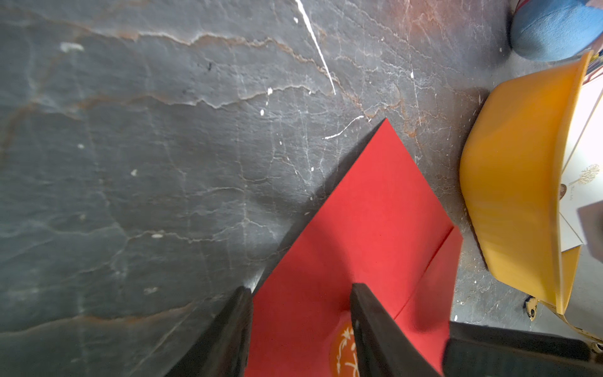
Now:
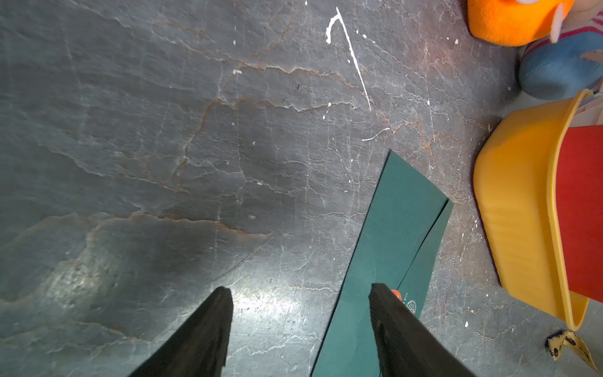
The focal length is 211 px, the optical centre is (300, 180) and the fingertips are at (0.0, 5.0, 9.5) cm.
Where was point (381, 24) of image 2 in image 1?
out of view
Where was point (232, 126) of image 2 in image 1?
[79, 150]
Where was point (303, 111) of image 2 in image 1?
[225, 107]
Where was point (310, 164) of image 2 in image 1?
[246, 187]
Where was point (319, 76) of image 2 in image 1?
[247, 47]
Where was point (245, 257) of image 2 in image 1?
[149, 351]
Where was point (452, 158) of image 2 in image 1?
[440, 142]
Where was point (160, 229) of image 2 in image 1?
out of view
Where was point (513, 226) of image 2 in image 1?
[509, 230]
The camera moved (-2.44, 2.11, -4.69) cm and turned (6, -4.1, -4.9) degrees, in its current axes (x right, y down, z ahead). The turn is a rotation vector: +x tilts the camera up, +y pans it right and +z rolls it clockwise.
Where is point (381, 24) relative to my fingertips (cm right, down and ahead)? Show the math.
In image 1: out of view, so can't triangulate
Depth ≈ 16.7 cm
Right of the camera ≈ 6.4 cm
Down from the camera ≈ -11.6 cm
From the fingertips = (right, down, depth) - fingertips = (6.4, -11.6, 16.7) - (0.0, 5.0, 9.5) = (6.4, -16.6, 7.2) cm
If I closed now, would that point be between the fingertips? no
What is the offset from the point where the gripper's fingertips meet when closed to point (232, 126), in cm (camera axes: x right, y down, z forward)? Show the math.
In image 1: (79, 150)
Lens distortion: small
Corrected for the turn = (79, 150) rotated by (-6, 4.1, 4.9) degrees = (113, 157)
Disparity in x = 113 - 232 = -119 px
Pixels from centre = 113 - 300 = -187 px
Depth = (focal length × move right - pixels from centre × move ahead) / disparity = (211 × (-2.44) - (-187) × (-4.69)) / (-119) = (-514.84 - 877.03) / (-119) = -1391.87 / (-119) = 11.7 cm
Right of the camera ≈ -3.8 cm
Down from the camera ≈ -2.8 cm
From the fingertips = (right, down, depth) - fingertips = (-3.8, -2.8, 11.7) - (0.0, 5.0, 9.5) = (-3.8, -7.8, 2.2) cm
If I closed now, would that point be between the fingertips? no
